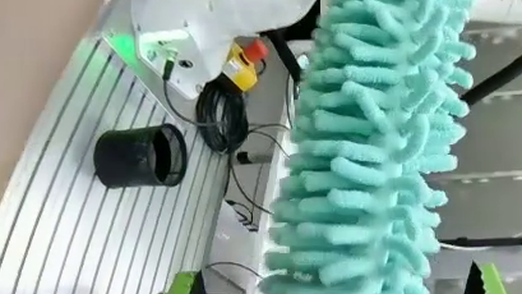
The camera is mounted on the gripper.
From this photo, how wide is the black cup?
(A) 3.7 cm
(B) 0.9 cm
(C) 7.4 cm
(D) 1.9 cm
C

